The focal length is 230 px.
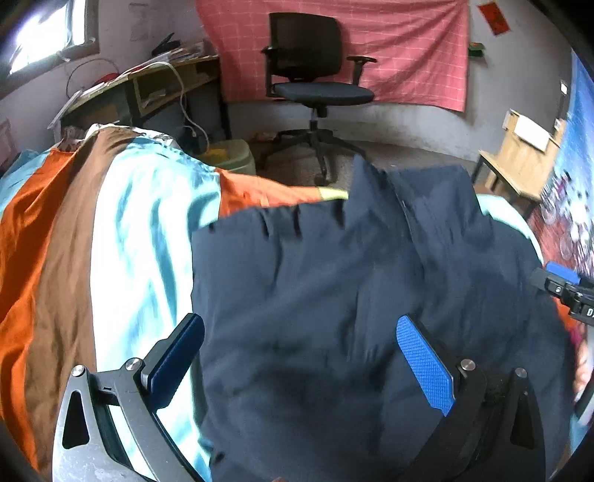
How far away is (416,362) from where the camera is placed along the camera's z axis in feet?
0.279

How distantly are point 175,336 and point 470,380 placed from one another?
0.119m

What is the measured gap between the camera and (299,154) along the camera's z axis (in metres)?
1.250

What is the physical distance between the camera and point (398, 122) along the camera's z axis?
142.1cm

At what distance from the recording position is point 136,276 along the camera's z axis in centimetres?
17.3

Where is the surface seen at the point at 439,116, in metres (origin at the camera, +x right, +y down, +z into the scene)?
(1.126, -1.059, 1.320)

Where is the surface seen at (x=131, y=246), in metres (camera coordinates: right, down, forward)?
(-0.164, -0.004, 0.181)

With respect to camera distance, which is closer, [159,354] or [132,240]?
[159,354]

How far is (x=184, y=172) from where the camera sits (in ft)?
0.776

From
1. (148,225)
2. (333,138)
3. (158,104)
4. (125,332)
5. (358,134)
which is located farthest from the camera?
(358,134)

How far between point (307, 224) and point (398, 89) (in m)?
1.656

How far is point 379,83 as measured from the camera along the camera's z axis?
115.2 cm

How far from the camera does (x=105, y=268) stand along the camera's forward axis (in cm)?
16.9

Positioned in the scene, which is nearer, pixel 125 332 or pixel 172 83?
pixel 125 332

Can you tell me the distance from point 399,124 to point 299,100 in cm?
104.5

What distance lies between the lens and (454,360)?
65mm

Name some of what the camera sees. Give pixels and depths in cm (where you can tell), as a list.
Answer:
- striped bedspread (111, 260): 17.2 cm
- navy puffer jacket (334, 297)

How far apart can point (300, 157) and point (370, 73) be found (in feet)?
2.584
